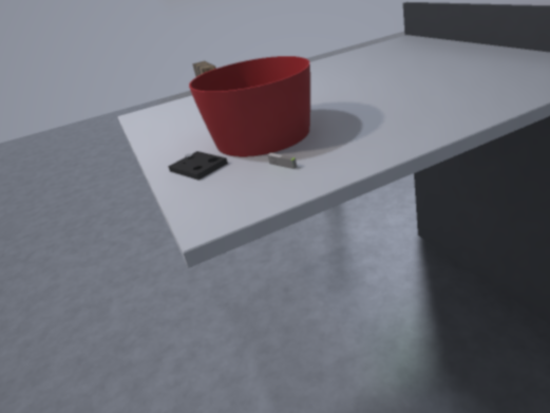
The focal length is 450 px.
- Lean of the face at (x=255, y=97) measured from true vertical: 6°
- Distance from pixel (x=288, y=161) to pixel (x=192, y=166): 20 centimetres
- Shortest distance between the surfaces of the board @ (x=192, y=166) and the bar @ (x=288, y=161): 9 centimetres
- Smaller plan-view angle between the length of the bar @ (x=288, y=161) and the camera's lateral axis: 42°
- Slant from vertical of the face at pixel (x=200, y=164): 87°
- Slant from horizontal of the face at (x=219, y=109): 82°
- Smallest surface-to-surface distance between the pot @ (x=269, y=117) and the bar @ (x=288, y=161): 4 centimetres
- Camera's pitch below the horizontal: 30°
